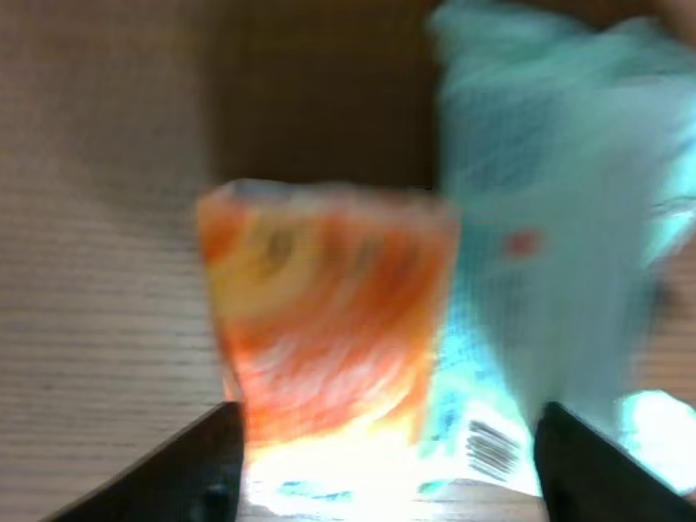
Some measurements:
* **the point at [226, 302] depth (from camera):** 9.1 centimetres
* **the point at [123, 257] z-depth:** 12.4 centimetres
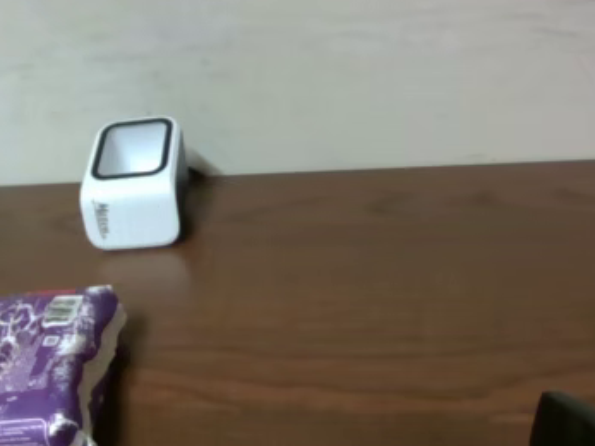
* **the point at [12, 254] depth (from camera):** 51.2 centimetres
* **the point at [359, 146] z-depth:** 60.7 centimetres
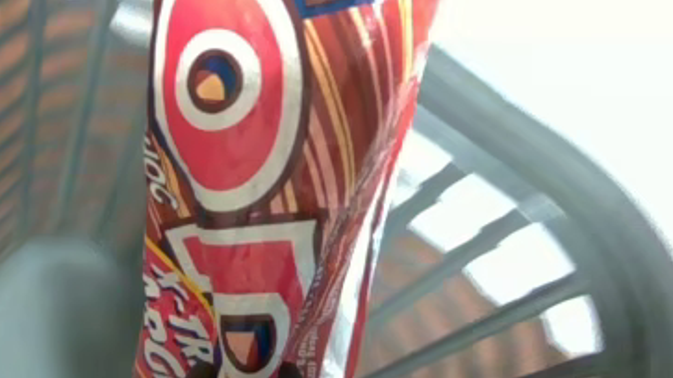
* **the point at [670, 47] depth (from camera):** 41.3 centimetres
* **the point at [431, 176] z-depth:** 28.7 centimetres
